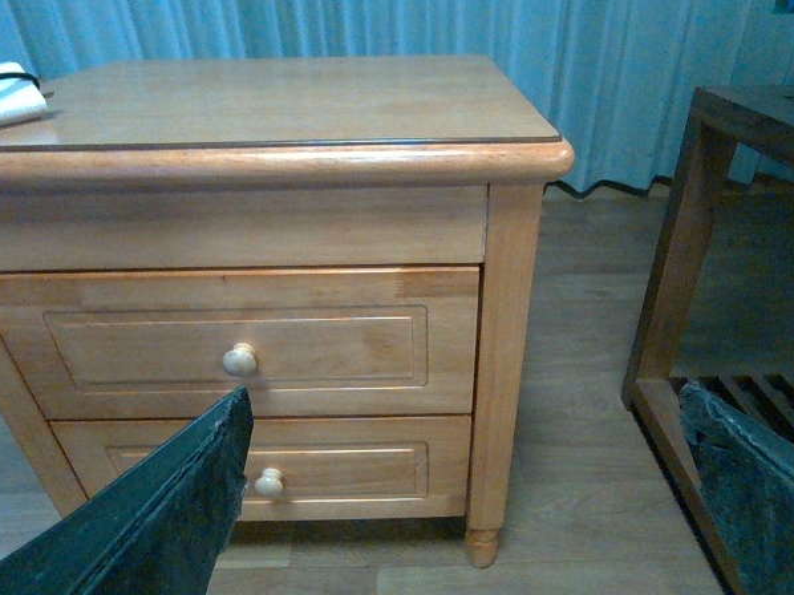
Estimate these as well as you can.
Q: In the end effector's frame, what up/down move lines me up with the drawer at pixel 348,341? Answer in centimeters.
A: Down by 17.8 cm
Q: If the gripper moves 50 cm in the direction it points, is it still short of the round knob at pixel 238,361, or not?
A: No
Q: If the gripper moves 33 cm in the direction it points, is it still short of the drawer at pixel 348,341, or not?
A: No
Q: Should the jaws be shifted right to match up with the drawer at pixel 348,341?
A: No
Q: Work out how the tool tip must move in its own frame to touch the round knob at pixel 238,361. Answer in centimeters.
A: Left by 14.4 cm; down by 18.7 cm; forward by 24.5 cm
